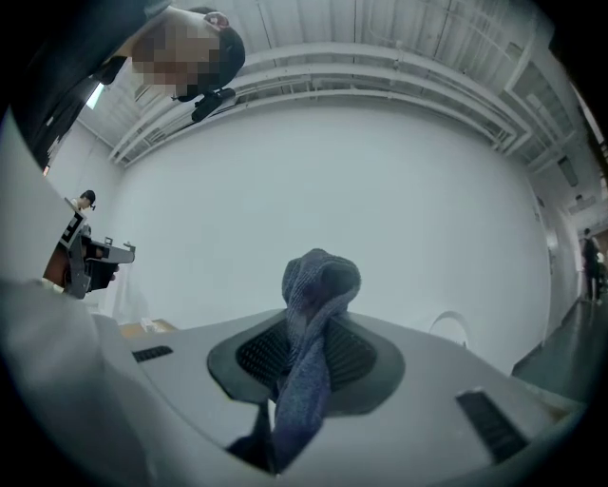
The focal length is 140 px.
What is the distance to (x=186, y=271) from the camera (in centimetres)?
70.7

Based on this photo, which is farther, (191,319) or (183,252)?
(183,252)

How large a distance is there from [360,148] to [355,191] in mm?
333

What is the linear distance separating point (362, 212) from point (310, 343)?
0.66 m

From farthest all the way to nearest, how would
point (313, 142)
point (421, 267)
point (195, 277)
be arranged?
point (313, 142) > point (195, 277) > point (421, 267)

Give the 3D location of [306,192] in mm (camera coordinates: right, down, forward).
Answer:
(-6, -250, 728)

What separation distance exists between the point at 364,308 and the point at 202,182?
1280 mm

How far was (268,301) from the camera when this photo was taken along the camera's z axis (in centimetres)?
61.2

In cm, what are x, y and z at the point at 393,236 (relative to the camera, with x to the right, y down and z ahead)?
(40.3, -1.9, 61.2)

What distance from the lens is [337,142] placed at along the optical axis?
803mm

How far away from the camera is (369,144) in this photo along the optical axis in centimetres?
77.4

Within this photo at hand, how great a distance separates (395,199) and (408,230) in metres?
0.17

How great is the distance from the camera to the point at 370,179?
704mm

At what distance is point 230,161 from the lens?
884 millimetres

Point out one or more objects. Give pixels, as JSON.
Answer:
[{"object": "blue-grey cloth", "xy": [318, 284]}]

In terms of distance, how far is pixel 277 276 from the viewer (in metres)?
0.64

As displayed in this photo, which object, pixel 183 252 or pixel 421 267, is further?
pixel 183 252

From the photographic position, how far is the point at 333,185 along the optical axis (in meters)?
0.72
